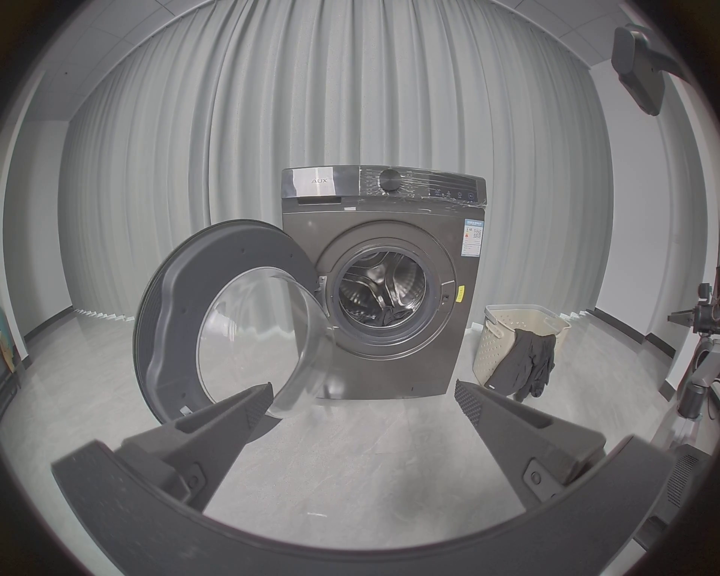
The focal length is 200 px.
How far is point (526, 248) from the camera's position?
107.8 centimetres

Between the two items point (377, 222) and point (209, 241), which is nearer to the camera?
point (209, 241)

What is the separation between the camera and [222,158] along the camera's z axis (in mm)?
849

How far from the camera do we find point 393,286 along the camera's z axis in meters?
0.887

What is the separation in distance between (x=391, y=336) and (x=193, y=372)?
0.557m

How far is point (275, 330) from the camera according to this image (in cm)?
39.9

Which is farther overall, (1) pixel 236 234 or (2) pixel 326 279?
(2) pixel 326 279

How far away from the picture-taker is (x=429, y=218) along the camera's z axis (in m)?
0.511

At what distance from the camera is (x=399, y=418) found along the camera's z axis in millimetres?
663

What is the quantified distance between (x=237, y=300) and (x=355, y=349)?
0.452 m

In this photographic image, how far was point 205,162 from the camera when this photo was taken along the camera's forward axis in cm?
82.5

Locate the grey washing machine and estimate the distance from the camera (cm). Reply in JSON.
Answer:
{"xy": [390, 375], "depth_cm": 68.9}

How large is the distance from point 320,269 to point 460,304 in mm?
463

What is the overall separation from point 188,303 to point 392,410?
77.4 cm

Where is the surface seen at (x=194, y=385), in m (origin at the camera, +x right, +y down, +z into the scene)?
(-0.245, 0.147, 0.213)

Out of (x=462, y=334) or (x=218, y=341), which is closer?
(x=218, y=341)

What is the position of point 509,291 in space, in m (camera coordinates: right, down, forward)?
(1.091, 0.035, 1.211)

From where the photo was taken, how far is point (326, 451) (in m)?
0.529
